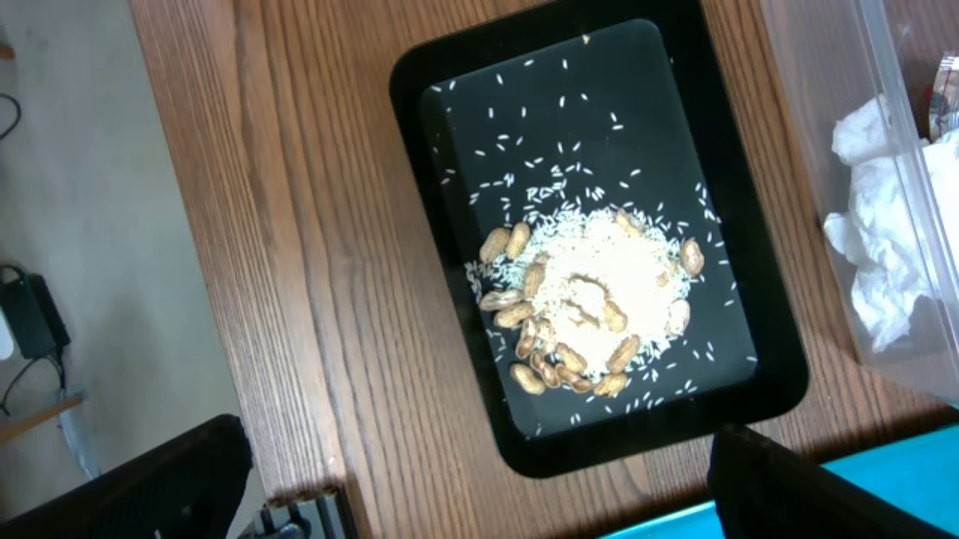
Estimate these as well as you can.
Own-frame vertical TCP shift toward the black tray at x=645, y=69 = up
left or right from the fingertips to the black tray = right
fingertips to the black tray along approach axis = 0.272 m
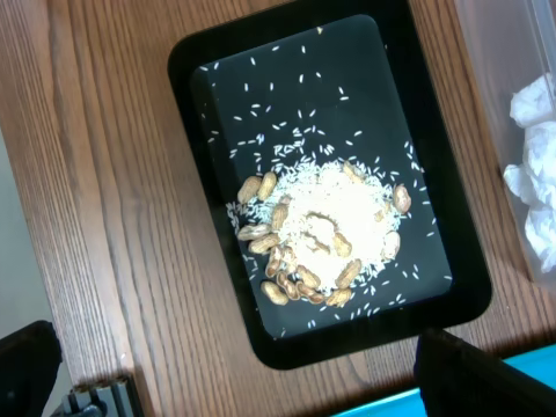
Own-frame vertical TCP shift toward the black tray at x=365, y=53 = up
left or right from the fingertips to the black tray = right
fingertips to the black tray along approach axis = 0.272 m
